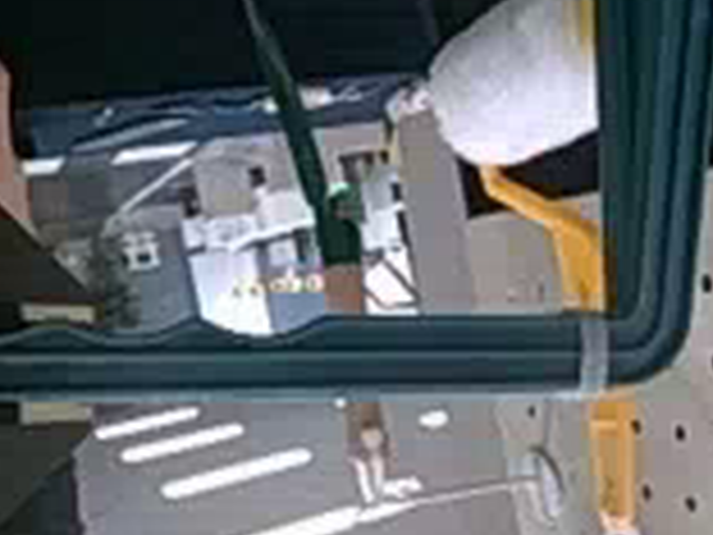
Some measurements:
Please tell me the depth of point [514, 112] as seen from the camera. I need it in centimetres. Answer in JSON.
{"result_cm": 27.1}
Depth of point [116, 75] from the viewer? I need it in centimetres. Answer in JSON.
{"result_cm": 134.3}
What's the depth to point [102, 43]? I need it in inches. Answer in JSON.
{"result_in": 52.7}
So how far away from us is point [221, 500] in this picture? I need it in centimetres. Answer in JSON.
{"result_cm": 328.1}
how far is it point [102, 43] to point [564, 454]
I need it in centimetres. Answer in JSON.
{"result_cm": 105.1}
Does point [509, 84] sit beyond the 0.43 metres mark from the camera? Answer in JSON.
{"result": false}
